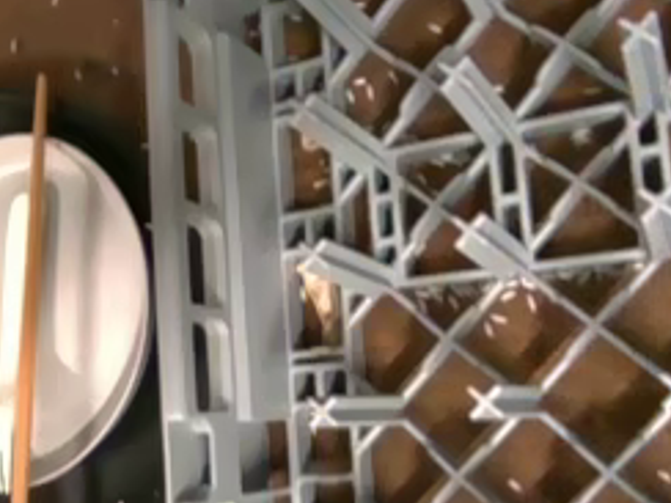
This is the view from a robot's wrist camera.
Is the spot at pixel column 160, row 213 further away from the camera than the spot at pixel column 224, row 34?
No.
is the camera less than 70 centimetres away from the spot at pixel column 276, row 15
Yes.
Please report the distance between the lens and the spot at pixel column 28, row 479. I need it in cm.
42.2
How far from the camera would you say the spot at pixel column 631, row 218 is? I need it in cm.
35.7
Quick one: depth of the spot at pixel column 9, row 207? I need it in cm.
47.6
